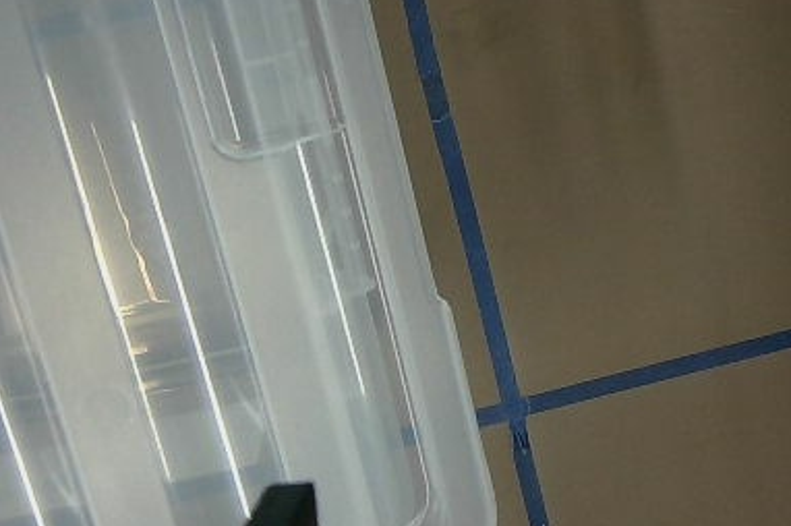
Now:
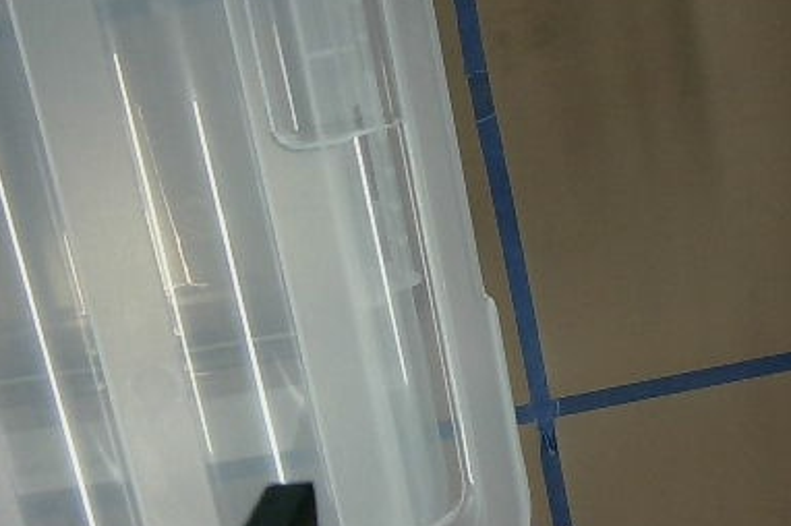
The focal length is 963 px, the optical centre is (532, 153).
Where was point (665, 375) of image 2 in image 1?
[632, 369]
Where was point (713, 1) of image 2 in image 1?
out of view
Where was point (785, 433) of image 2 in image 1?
[755, 421]
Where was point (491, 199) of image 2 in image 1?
[448, 201]
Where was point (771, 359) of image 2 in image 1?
[737, 347]
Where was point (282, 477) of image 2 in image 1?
[245, 490]
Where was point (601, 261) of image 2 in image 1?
[562, 258]
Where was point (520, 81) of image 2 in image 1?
[471, 80]
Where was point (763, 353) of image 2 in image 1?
[728, 341]
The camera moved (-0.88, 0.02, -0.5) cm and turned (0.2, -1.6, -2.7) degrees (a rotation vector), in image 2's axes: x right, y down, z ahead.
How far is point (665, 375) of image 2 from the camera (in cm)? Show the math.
Match in image 1: (632, 369)
Lens distortion: small
Without the rotation = (632, 369) rotated by (-0.2, 1.6, 2.7) degrees = (649, 378)
Disparity in x = 649 - 665 = -16 px
Pixels from centre = 649 - 532 = 117 px
Depth = (focal length * move right - pixels from centre * move ahead) / disparity = (963 * (-0.88) - 117 * (-0.5)) / (-16) = (-847.44 - (-58.5)) / (-16) = -788.94 / (-16) = 49.3 cm
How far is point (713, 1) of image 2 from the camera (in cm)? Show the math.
Match in image 1: out of view, so can't triangulate
Depth ≈ 46.4 cm
